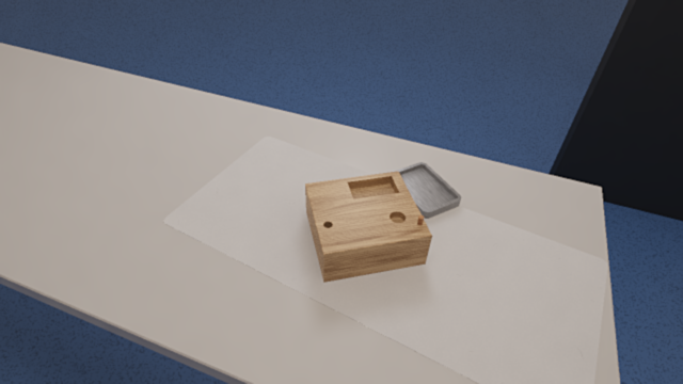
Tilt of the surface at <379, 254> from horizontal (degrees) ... 90 degrees
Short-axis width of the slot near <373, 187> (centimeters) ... 3.9 cm
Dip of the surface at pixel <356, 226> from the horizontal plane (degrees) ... 0 degrees
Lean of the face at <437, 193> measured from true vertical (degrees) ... 90 degrees
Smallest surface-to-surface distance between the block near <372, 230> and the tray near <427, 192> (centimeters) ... 1.5 cm
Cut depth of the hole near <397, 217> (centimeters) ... 1.1 cm
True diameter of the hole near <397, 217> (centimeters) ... 2.3 cm
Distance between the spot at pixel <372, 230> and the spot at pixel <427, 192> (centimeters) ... 18.3 cm
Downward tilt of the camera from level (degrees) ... 42 degrees
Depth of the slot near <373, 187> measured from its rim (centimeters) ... 1.6 cm
